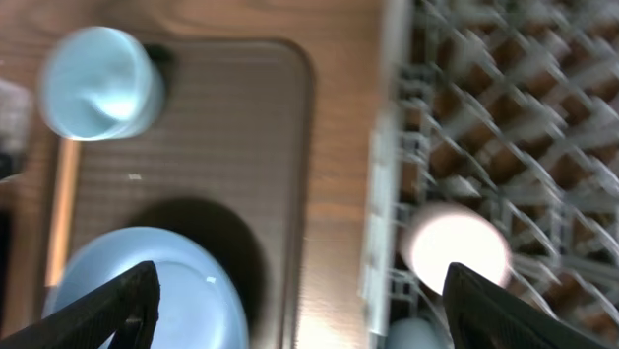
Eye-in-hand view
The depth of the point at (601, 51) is 283 millimetres.
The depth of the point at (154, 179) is 354 millimetres.
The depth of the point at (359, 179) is 323 millimetres.
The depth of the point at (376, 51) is 331 millimetres.
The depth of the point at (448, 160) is 305 millimetres.
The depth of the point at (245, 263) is 330 millimetres.
